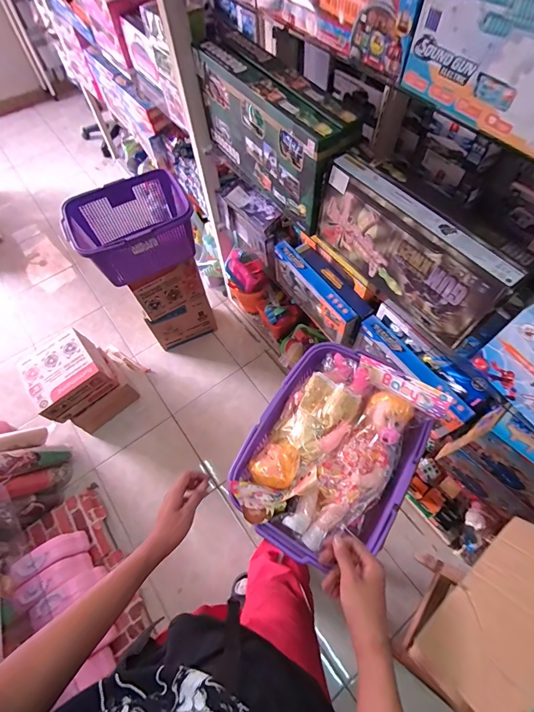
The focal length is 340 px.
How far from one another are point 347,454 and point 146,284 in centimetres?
98.4

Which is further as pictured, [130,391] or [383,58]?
[130,391]

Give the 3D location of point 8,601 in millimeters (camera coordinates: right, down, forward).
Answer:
(-783, 743, 1041)

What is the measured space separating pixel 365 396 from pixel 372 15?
2.002 feet

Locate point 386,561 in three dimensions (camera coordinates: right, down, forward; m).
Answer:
(0.476, 0.818, 1.369)

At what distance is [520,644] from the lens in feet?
1.386

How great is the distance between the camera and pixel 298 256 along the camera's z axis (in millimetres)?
1056

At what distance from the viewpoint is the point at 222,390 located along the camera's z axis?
5.338 ft

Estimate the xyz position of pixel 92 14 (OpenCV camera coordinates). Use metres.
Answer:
(-0.657, -1.282, 1.291)

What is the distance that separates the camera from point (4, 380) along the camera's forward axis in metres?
1.662

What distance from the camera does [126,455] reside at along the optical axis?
4.958 feet

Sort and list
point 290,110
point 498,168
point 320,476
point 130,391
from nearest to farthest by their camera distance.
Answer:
point 320,476, point 290,110, point 498,168, point 130,391

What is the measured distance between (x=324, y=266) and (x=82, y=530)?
128.1 cm

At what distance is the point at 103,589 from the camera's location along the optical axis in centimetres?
49.0

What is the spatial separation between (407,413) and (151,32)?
1.158 m

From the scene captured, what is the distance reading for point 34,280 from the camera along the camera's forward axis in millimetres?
2105

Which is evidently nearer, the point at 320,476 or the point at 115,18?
the point at 320,476

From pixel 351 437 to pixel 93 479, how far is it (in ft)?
4.155

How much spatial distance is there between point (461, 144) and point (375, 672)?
0.998 metres

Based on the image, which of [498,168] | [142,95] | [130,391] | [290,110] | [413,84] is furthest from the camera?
[130,391]

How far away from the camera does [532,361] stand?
0.595m

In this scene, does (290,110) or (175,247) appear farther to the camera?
(175,247)

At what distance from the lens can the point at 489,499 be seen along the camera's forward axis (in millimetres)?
862
